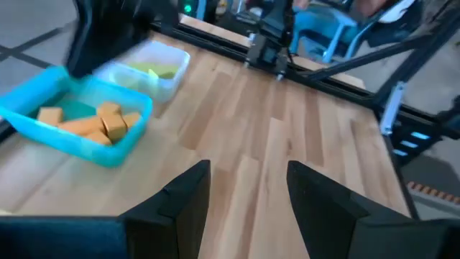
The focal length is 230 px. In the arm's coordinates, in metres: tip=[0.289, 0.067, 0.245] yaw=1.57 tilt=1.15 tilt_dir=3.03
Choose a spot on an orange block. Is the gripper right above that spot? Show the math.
Orange block: at (50, 114)
Going straight down, the gripper lands: below the picture
Gap right in the picture ≈ -0.259 m
Gap up in the picture ≈ 0.221 m
Picture right, in the arm's axes = (cos(yaw), sin(yaw)) = (cos(1.57), sin(1.57)) = (0.001, 1.000)
Picture up, in the arm's axes = (-sin(yaw), cos(yaw)) = (-1.000, 0.001)
Move = gap right * picture right + gap up * picture up = -0.259 * (0.001, 1.000) + 0.221 * (-1.000, 0.001) = (-0.221, -0.259) m
Goal = tip + move = (0.289, 0.067) + (-0.221, -0.259) = (0.068, -0.192) m
Length of the move = sqrt((-0.221)^2 + (-0.259)^2) = 0.340 m
Lined up (within 0.02 m)? 0.340 >= 0.02, so no
